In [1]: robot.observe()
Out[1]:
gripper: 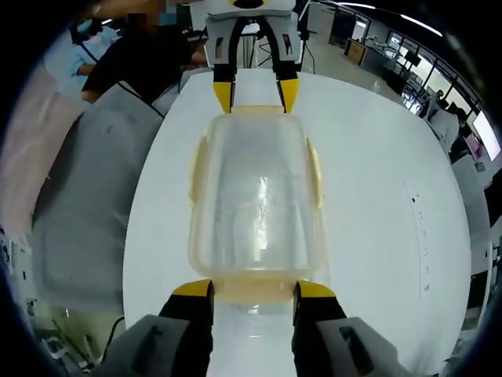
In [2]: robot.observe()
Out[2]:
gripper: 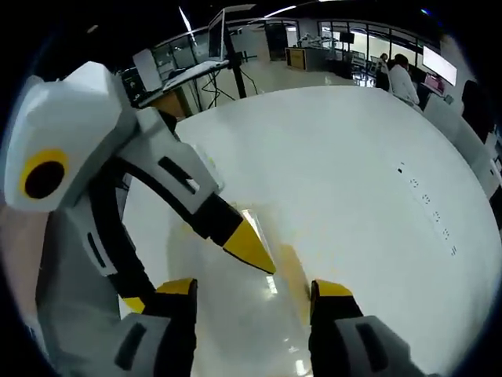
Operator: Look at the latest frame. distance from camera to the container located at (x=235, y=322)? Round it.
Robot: Looks like 16 centimetres.
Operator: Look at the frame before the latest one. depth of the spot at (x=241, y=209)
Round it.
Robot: I'd say 20 centimetres.
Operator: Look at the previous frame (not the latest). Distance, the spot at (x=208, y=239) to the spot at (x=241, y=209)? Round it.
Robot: roughly 5 centimetres
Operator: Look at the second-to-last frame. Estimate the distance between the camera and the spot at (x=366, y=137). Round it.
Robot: Estimated at 31 centimetres.
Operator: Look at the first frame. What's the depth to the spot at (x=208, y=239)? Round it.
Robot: Estimated at 19 centimetres.
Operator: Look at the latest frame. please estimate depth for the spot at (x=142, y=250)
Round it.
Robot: Approximately 23 centimetres.
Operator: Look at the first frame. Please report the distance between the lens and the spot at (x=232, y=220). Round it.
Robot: About 20 centimetres.
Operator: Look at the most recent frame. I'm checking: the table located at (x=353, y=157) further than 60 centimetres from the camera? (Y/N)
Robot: N
